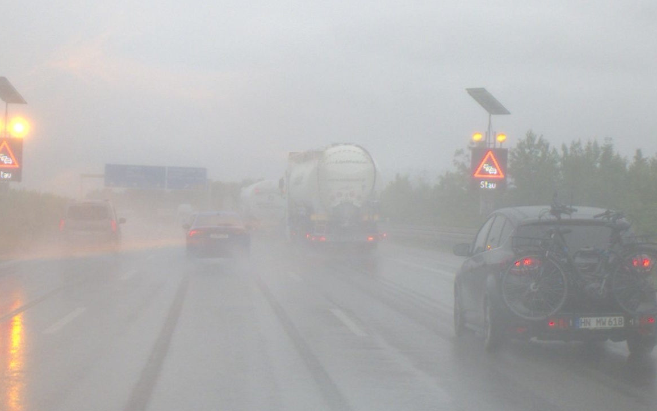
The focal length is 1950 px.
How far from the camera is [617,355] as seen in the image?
18.8 meters

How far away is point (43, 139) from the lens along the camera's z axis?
7650cm

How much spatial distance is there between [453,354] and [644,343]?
1.82 meters

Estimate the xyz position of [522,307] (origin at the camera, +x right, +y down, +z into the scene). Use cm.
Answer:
(191, 100, 1921)

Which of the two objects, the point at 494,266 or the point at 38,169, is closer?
the point at 494,266

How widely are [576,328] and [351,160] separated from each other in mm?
45526

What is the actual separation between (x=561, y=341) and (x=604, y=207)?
4.61 ft

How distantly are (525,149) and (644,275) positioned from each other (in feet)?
190

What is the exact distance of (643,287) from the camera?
18833mm

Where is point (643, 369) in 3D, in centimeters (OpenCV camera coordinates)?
(306, 159, 1903)

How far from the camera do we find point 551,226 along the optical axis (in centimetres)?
1903

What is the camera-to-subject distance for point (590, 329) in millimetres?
18533

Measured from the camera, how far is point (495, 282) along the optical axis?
18986 mm

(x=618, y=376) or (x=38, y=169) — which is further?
(x=38, y=169)

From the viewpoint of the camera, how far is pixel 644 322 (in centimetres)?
1883

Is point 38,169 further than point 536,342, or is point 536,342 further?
point 38,169

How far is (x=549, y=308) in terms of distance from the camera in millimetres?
19097

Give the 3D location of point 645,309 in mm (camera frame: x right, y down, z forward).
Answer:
(3063, 995, 18907)

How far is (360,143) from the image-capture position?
212 feet

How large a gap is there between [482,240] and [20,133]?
5910 centimetres

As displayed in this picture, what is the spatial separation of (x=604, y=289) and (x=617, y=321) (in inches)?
13.0
